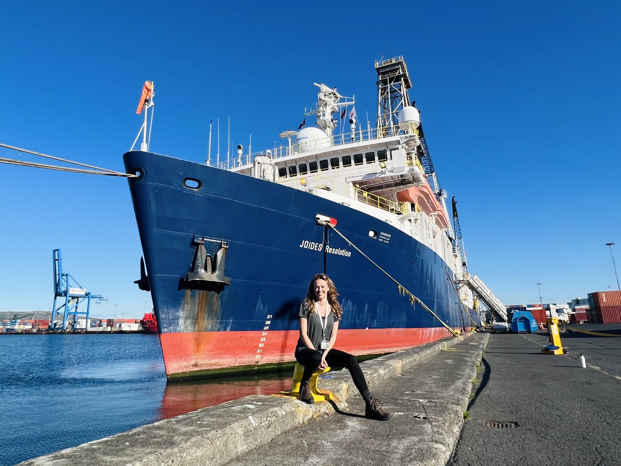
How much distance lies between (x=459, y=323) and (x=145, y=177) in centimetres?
2362

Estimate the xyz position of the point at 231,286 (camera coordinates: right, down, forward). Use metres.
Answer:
(-1.87, 1.26, 8.62)

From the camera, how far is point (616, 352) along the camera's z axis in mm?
11156

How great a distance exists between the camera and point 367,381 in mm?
4574

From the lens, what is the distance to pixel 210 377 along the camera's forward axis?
850 cm

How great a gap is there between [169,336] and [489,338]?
20120 millimetres

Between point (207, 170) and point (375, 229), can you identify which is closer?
point (207, 170)

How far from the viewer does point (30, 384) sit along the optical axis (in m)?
11.1

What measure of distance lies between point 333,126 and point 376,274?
36.9ft

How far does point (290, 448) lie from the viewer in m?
2.45

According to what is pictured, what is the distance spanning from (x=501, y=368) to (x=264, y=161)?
7.76m

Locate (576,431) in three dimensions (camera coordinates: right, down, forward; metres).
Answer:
(2.22, 1.66, 3.07)

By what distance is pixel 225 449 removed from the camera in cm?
222

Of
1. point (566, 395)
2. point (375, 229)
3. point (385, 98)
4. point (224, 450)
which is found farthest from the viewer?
point (385, 98)

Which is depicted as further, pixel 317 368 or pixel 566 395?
pixel 566 395

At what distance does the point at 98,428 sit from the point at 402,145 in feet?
45.0

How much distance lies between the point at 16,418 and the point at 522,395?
27.7ft

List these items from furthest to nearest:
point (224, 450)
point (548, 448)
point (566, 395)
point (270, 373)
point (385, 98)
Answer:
point (385, 98) > point (270, 373) > point (566, 395) > point (548, 448) > point (224, 450)

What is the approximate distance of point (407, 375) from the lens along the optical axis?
5.83 m

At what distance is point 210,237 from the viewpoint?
845 cm

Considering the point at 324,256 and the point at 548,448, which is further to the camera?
the point at 324,256

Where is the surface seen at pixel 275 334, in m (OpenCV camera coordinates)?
(-0.90, 2.59, 9.34)

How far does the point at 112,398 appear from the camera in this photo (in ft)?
27.1
